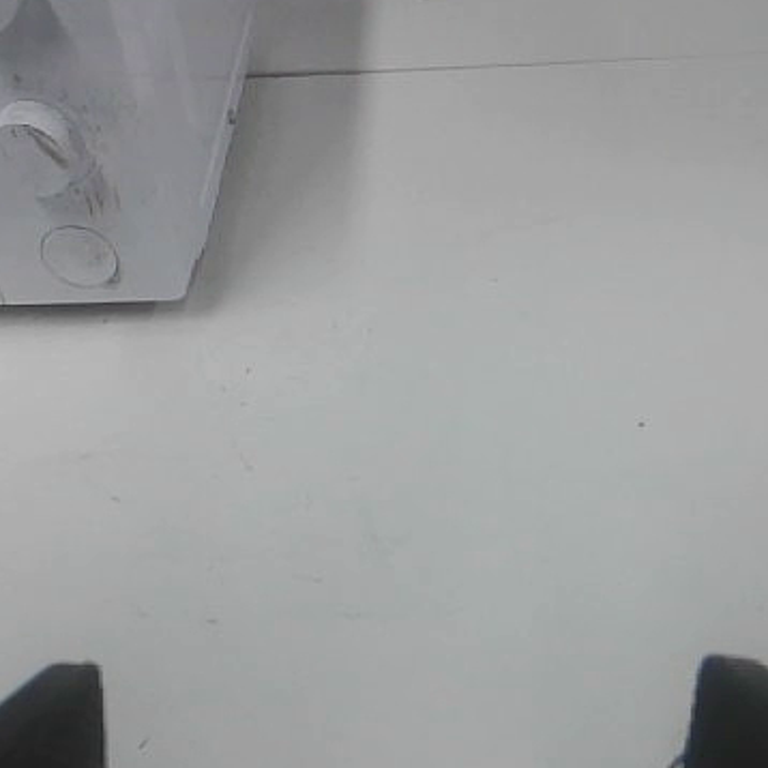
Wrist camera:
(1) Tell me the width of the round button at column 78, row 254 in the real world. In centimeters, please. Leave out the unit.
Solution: 3.6
